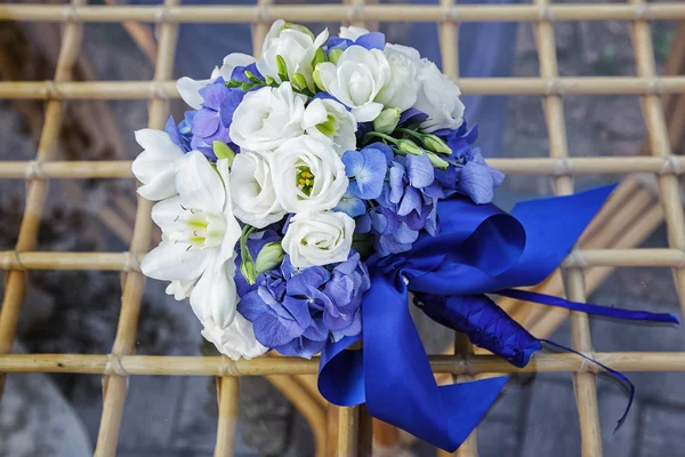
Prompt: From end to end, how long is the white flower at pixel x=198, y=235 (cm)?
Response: 9.4 centimetres

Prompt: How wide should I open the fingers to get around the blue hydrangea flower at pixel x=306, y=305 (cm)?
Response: 7.6 centimetres

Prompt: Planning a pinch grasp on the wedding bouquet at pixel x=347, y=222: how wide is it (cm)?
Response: 21.0 centimetres

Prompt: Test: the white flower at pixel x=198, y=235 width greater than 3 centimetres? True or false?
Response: True

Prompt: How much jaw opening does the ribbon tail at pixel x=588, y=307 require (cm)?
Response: 0.7 centimetres

